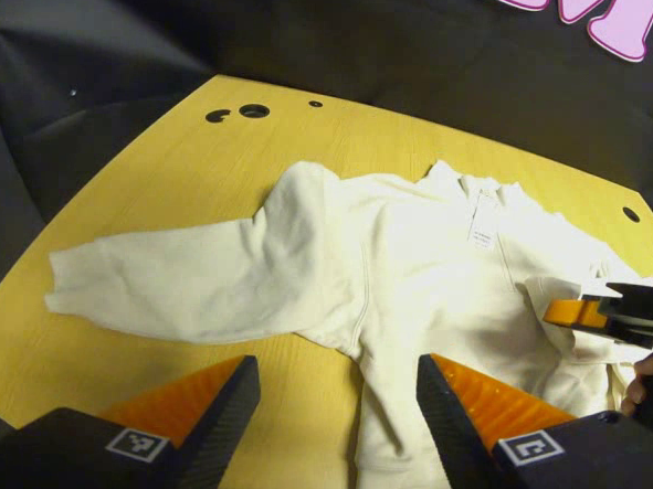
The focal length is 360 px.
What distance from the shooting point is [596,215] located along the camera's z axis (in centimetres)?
56.2

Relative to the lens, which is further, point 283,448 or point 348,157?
point 348,157

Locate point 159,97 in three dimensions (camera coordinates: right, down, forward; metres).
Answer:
(-0.363, -0.345, 0.636)

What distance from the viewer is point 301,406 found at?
262mm

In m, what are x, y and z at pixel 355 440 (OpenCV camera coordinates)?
(0.021, 0.183, 0.247)

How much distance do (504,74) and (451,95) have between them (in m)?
0.115

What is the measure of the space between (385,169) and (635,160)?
656 mm

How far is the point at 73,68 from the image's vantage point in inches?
18.24

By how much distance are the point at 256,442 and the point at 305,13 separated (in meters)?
0.650

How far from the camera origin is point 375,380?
0.873ft

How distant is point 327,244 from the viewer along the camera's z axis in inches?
14.07

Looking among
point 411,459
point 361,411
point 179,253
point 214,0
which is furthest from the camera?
point 214,0

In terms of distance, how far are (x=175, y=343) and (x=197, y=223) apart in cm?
17.3

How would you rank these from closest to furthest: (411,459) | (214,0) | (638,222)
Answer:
1. (411,459)
2. (214,0)
3. (638,222)

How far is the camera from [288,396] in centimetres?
26.6

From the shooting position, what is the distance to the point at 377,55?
531 millimetres

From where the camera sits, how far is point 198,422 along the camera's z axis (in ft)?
0.319

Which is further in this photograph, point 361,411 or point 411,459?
point 361,411

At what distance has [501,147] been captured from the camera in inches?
26.18

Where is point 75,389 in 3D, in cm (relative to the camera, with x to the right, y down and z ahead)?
(-21.8, 15.1, 22.7)

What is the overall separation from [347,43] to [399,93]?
0.152 m

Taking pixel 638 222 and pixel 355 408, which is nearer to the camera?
pixel 355 408

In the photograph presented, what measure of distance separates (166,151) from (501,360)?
541 mm
